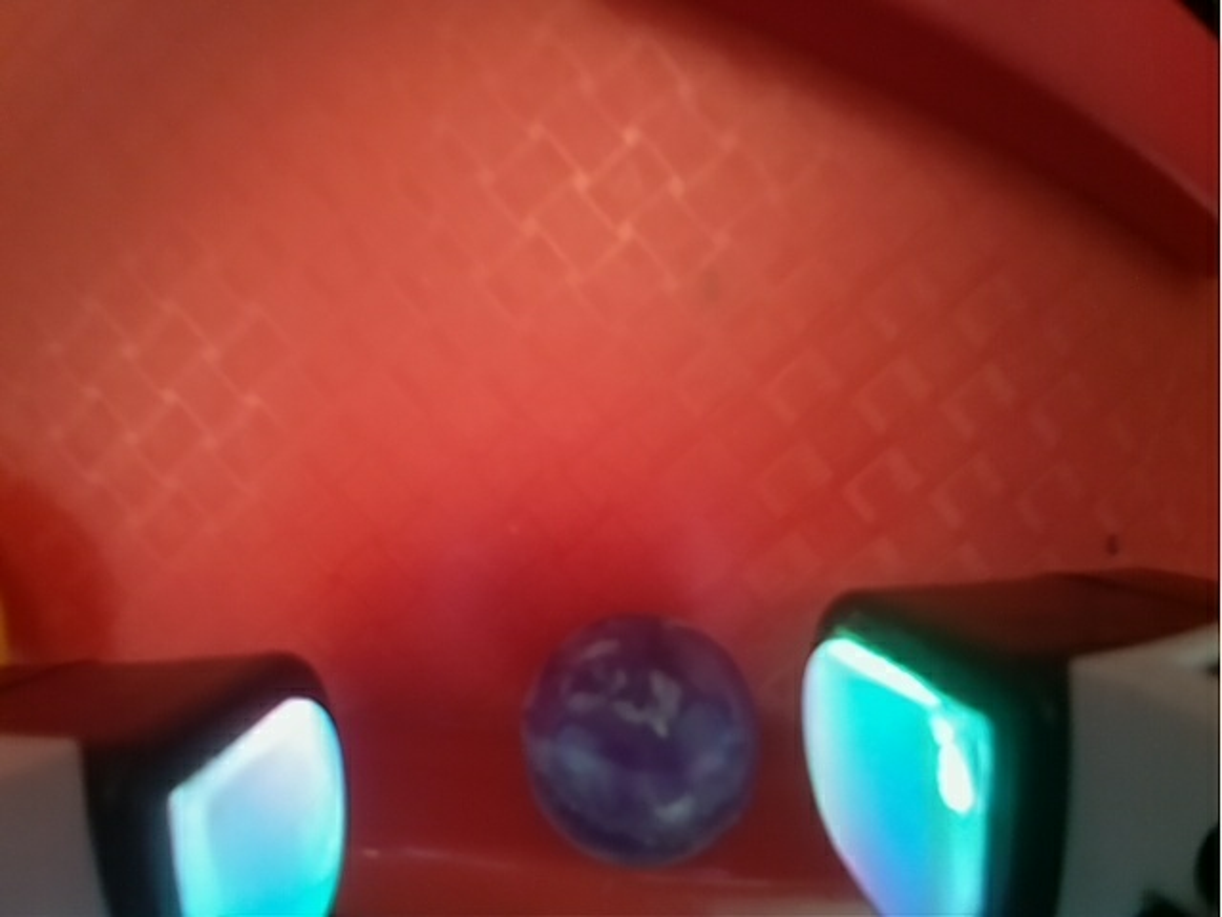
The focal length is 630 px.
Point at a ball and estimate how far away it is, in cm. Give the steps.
Position in the image: (638, 717)
Edge pixels: (639, 616), (639, 864)
Size in pixels = 864 - 616 = 248 px
True size ≈ 2.5 cm
Distance = focal length · true size / size in pixels = 630 · 2.5 / 248 = 6.4 cm
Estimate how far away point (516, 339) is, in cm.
7.9
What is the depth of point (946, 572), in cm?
8.1
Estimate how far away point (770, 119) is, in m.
0.077
